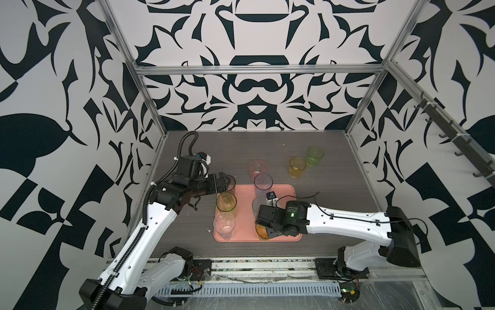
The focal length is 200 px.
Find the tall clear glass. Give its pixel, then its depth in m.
(224, 225), 0.848 m
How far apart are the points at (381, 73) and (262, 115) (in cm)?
63.7
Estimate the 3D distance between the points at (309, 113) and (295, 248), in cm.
76.3
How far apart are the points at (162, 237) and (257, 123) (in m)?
0.91
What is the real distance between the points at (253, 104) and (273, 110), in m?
0.13
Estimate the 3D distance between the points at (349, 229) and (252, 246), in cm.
47.8
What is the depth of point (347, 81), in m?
1.03
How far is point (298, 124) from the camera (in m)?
1.25
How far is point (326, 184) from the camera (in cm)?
100.8
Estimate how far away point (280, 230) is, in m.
0.57
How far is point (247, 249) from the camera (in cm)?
80.8
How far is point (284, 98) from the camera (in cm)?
111.7
